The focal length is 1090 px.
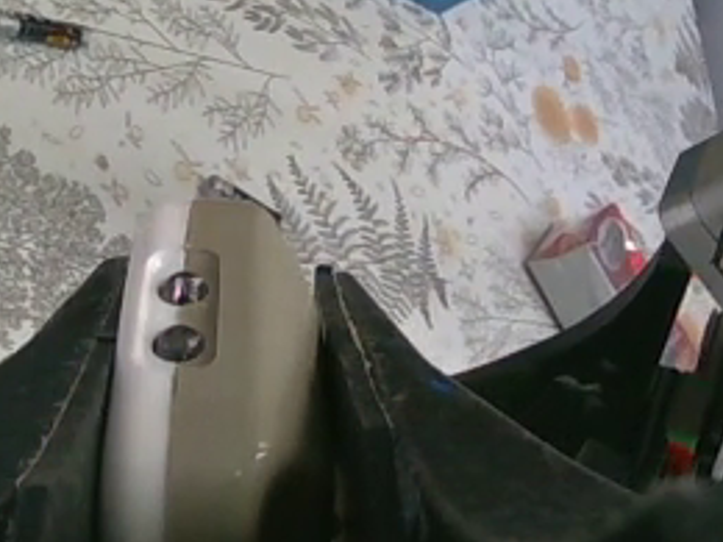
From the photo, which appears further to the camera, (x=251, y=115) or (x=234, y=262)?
(x=251, y=115)

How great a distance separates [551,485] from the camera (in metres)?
0.080

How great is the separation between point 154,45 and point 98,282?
0.339 meters

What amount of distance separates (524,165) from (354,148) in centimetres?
15.2

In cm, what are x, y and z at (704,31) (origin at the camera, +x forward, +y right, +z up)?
(97.0, 29.8, 21.0)

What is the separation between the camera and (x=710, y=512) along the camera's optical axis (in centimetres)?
3.6

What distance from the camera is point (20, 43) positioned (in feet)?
1.318

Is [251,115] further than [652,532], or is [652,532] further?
[251,115]

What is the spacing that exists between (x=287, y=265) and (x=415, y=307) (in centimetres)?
42.4

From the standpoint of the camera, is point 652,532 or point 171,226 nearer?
point 652,532

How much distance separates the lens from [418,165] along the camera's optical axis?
1.886 ft

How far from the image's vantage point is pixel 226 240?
0.380 ft

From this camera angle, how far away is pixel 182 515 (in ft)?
0.309

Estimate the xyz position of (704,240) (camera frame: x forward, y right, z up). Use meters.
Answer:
(0.257, 0.077, 0.007)

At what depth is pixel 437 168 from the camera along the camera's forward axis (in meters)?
0.587

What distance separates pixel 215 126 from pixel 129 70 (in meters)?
0.048

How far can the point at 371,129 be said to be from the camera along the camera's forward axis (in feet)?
1.810

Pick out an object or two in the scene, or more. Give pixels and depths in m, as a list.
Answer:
- remote (204, 404): 0.099 m
